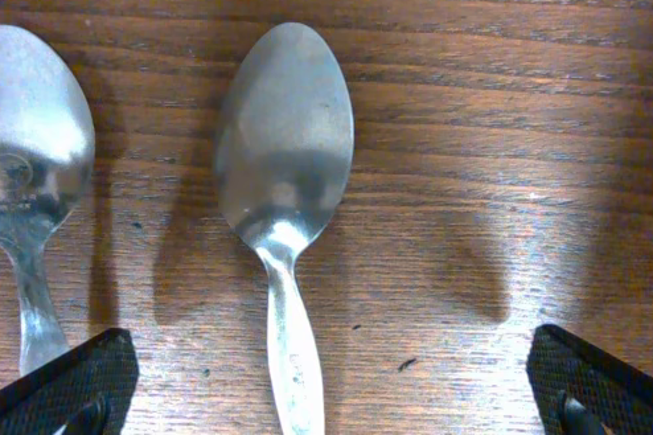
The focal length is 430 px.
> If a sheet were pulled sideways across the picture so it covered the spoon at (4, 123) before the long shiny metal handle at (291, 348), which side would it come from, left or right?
left
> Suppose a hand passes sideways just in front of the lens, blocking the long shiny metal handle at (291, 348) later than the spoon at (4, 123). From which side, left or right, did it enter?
left
